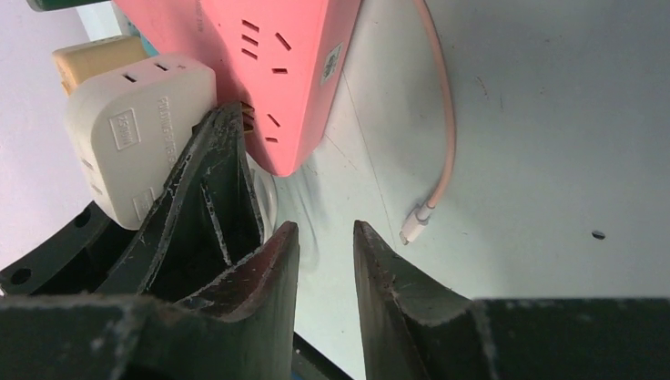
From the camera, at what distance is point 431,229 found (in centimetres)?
17.2

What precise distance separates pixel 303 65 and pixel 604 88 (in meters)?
0.09

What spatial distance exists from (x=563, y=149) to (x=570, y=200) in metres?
0.02

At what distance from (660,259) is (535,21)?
2.80 inches

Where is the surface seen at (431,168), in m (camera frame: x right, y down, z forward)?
(0.038, -0.009, 0.156)

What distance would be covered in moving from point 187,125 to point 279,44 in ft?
0.16

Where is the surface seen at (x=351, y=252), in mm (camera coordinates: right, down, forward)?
(10, 38, 239)

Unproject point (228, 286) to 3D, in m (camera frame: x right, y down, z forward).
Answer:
(-0.023, 0.021, 0.084)

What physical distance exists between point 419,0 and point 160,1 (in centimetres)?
10.3

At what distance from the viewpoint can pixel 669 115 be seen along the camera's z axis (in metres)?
0.09

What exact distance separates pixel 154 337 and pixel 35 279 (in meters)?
0.17

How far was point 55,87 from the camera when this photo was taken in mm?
705

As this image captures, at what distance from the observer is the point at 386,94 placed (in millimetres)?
159

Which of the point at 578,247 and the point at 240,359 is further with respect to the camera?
the point at 578,247

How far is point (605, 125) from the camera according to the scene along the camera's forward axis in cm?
10.1

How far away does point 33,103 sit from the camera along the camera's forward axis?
27.11 inches

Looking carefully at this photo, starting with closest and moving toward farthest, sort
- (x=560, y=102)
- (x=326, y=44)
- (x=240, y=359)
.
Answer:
(x=240, y=359), (x=560, y=102), (x=326, y=44)

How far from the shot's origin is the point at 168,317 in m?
0.04

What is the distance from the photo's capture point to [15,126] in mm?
678

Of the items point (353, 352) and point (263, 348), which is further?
point (353, 352)

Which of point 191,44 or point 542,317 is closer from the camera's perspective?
point 542,317

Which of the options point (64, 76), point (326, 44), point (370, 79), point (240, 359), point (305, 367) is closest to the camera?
point (240, 359)

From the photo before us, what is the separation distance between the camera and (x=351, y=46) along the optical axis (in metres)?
0.16
